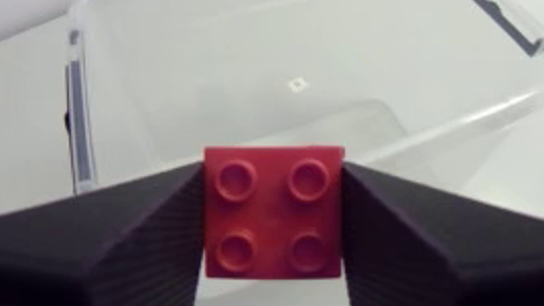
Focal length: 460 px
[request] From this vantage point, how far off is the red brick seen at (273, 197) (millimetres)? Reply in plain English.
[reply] In camera coordinates, the red brick seen at (273, 197) has a depth of 101 millimetres.
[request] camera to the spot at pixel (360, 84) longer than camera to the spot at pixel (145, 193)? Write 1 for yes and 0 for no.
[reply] 1
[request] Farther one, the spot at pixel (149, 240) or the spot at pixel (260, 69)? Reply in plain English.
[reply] Of the two, the spot at pixel (149, 240) and the spot at pixel (260, 69), the farther is the spot at pixel (260, 69).
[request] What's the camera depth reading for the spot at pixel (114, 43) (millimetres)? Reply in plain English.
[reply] In this image, the depth of the spot at pixel (114, 43) is roughly 304 millimetres.
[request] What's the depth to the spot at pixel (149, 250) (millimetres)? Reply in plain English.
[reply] Seen from the camera, the spot at pixel (149, 250) lies at a depth of 66 millimetres.
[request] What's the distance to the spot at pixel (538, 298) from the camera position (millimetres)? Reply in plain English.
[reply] The z-distance from the camera to the spot at pixel (538, 298) is 43 millimetres.
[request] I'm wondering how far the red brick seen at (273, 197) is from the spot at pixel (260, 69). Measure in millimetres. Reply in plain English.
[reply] The spot at pixel (260, 69) and the red brick seen at (273, 197) sit about 278 millimetres from each other.
